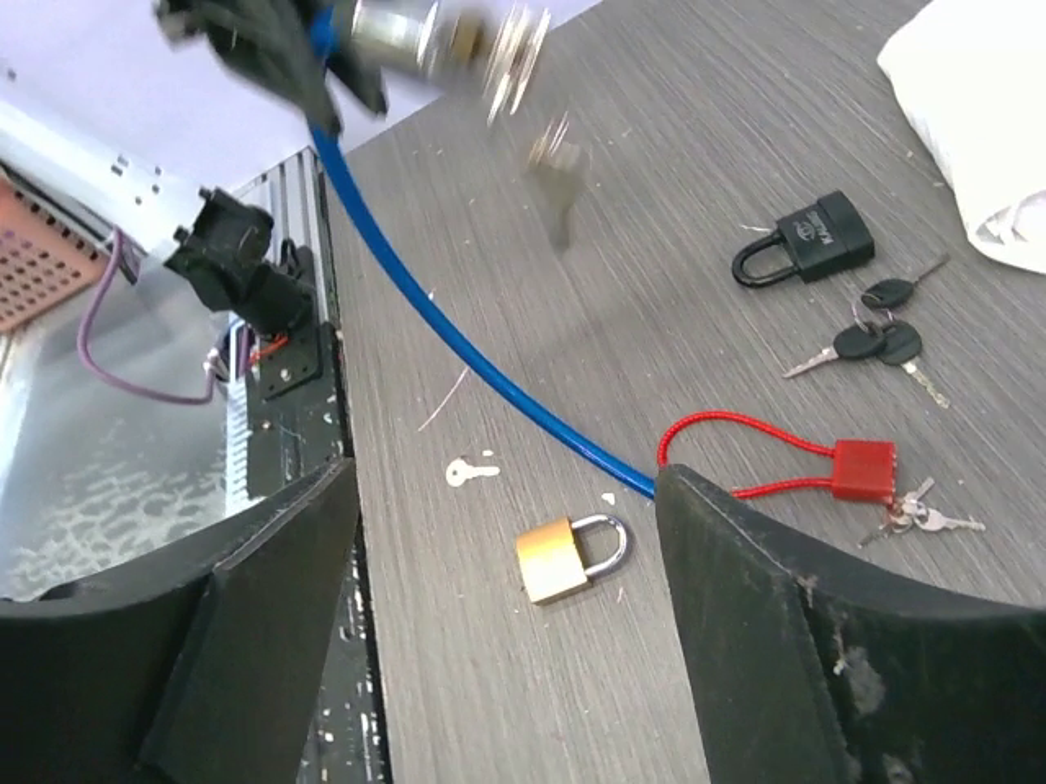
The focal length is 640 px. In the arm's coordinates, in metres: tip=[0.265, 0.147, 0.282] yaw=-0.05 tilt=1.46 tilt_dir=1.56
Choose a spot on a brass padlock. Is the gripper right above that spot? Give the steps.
Brass padlock: at (553, 567)
Where the gripper would land: (688, 676)
Error right in the picture ≈ -0.074 m
Error up in the picture ≈ 0.068 m
Picture right, in the arm's axes = (cos(yaw), sin(yaw)) = (cos(-0.05), sin(-0.05)) = (0.999, -0.050)
Picture up, in the arm's axes = (-sin(yaw), cos(yaw)) = (0.050, 0.999)
Move = error right × picture right + error up × picture up = -0.074 × (0.999, -0.050) + 0.068 × (0.050, 0.999) = (-0.071, 0.072) m
Target = tip + move = (0.265, 0.147) + (-0.071, 0.072) = (0.194, 0.219) m
Length of the move = √((-0.071)² + 0.072²) = 0.101 m
Lined up (within 0.02 m)? 0.101 ≥ 0.02, so no
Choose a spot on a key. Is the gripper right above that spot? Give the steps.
Key: at (858, 342)
Where the gripper would land: (688, 676)
Error right in the picture ≈ 0.137 m
Error up in the picture ≈ 0.186 m
Picture right, in the arm's axes = (cos(yaw), sin(yaw)) = (cos(-0.05), sin(-0.05)) = (0.999, -0.050)
Picture up, in the arm's axes = (-sin(yaw), cos(yaw)) = (0.050, 0.999)
Move = error right × picture right + error up × picture up = 0.137 × (0.999, -0.050) + 0.186 × (0.050, 0.999) = (0.146, 0.179) m
Target = tip + move = (0.265, 0.147) + (0.146, 0.179) = (0.411, 0.326) m
Length of the move = √(0.146² + 0.179²) = 0.231 m
Lined up (within 0.02 m)? 0.231 ≥ 0.02, so no
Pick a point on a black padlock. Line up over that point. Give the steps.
Black padlock: at (826, 237)
Where the gripper would land: (688, 676)
Error right in the picture ≈ 0.137 m
Error up in the picture ≈ 0.264 m
Picture right, in the arm's axes = (cos(yaw), sin(yaw)) = (cos(-0.05), sin(-0.05)) = (0.999, -0.050)
Picture up, in the arm's axes = (-sin(yaw), cos(yaw)) = (0.050, 0.999)
Move = error right × picture right + error up × picture up = 0.137 × (0.999, -0.050) + 0.264 × (0.050, 0.999) = (0.150, 0.257) m
Target = tip + move = (0.265, 0.147) + (0.150, 0.257) = (0.415, 0.404) m
Length of the move = √(0.150² + 0.257²) = 0.298 m
Lined up before the move (within 0.02 m)? 0.298 ≥ 0.02, so no
